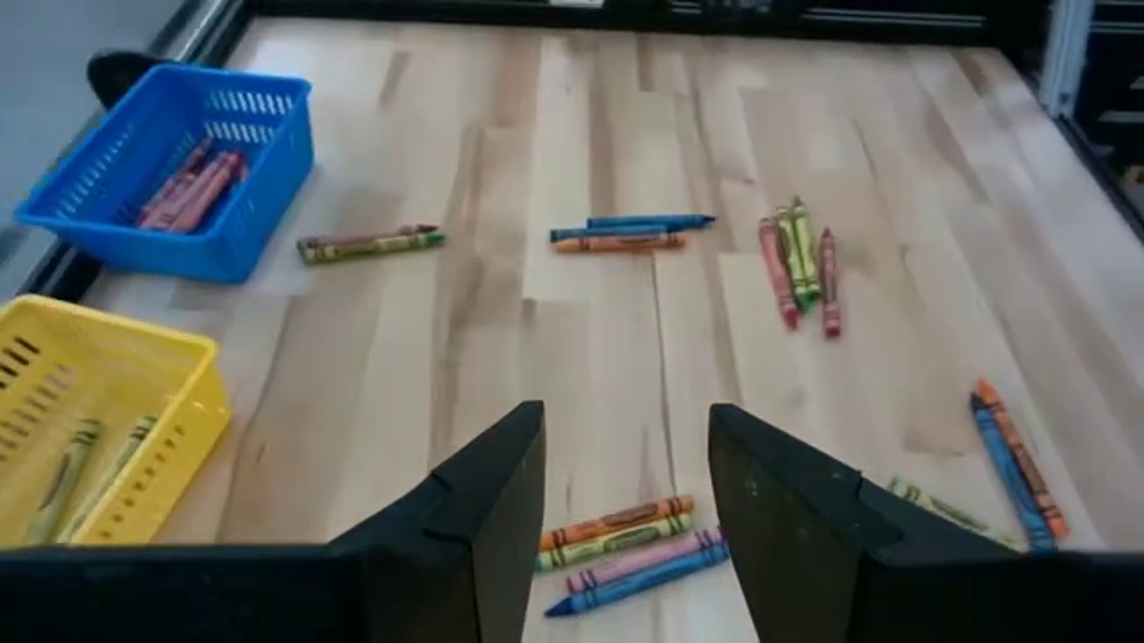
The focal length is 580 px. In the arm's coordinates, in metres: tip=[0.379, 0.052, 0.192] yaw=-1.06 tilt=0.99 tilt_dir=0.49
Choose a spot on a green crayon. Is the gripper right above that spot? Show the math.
Green crayon: at (65, 479)
Where the gripper would land: (589, 623)
Offset right in the image ≈ -0.260 m
Offset up in the image ≈ 0.058 m
Image right, in the arm's axes = (cos(yaw), sin(yaw)) = (cos(-1.06), sin(-1.06)) = (0.489, -0.872)
Image up, in the arm's axes = (-sin(yaw), cos(yaw)) = (0.872, 0.489)
Move = offset right · image right + offset up · image up = -0.260 · (0.489, -0.872) + 0.058 · (0.872, 0.489) = (-0.077, 0.255) m
Target = tip + move = (0.379, 0.052) + (-0.077, 0.255) = (0.302, 0.307) m
Distance to move = √((-0.077)² + 0.255²) = 0.266 m
Lined up (within 0.02 m)? 0.266 ≥ 0.02, so no
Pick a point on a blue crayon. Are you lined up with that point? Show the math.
Blue crayon: at (708, 556)
Where the gripper would land: (589, 623)
Offset right in the image ≈ 0.057 m
Offset up in the image ≈ 0.029 m
Image right, in the arm's axes = (cos(yaw), sin(yaw)) = (cos(-1.06), sin(-1.06)) = (0.489, -0.872)
Image up, in the arm's axes = (-sin(yaw), cos(yaw)) = (0.872, 0.489)
Move = offset right · image right + offset up · image up = 0.057 · (0.489, -0.872) + 0.029 · (0.872, 0.489) = (0.053, -0.036) m
Target = tip + move = (0.379, 0.052) + (0.053, -0.036) = (0.432, 0.016) m
Distance to move = √(0.053² + (-0.036)²) = 0.064 m
Lined up (within 0.02 m)? 0.064 ≥ 0.02, so no
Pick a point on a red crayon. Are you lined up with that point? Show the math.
Red crayon: at (769, 229)
Where the gripper would land: (589, 623)
Offset right in the image ≈ 0.129 m
Offset up in the image ≈ 0.250 m
Image right, in the arm's axes = (cos(yaw), sin(yaw)) = (cos(-1.06), sin(-1.06)) = (0.489, -0.872)
Image up, in the arm's axes = (-sin(yaw), cos(yaw)) = (0.872, 0.489)
Move = offset right · image right + offset up · image up = 0.129 · (0.489, -0.872) + 0.250 · (0.872, 0.489) = (0.281, 0.010) m
Target = tip + move = (0.379, 0.052) + (0.281, 0.010) = (0.660, 0.062) m
Distance to move = √(0.281² + 0.010²) = 0.281 m
Lined up (within 0.02 m)? 0.281 ≥ 0.02, so no
